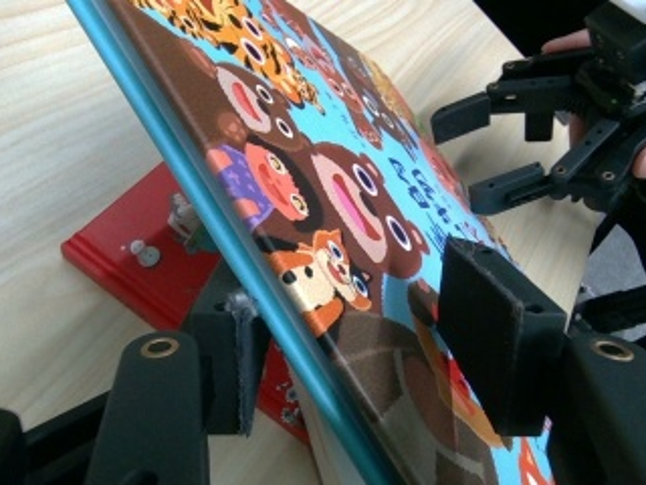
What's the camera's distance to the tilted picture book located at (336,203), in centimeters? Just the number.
10.4

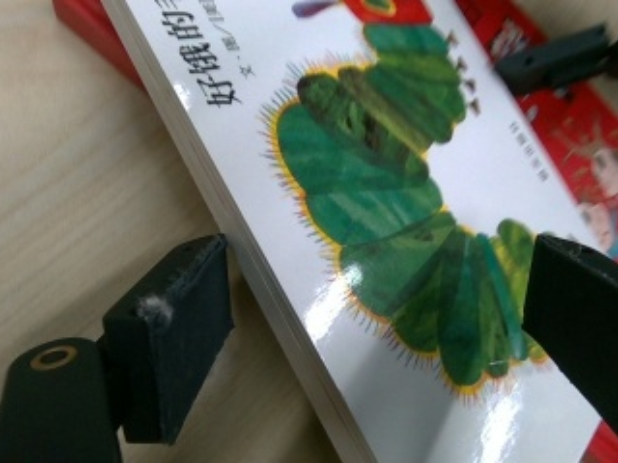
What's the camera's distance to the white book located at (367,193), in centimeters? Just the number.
10.2

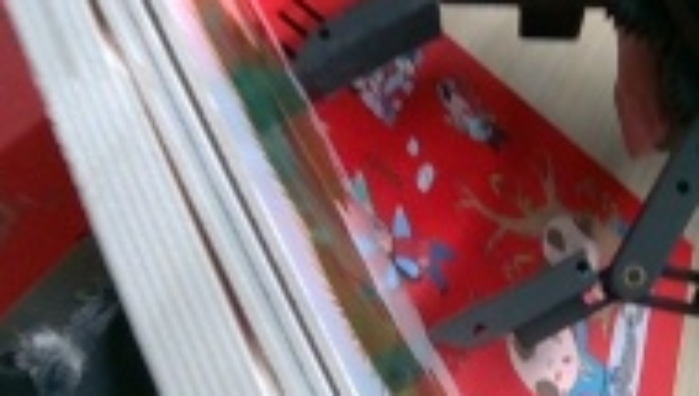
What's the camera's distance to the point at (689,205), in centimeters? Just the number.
17.9

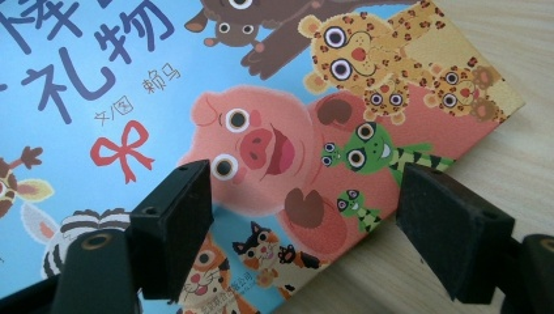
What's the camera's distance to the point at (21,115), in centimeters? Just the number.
10.6

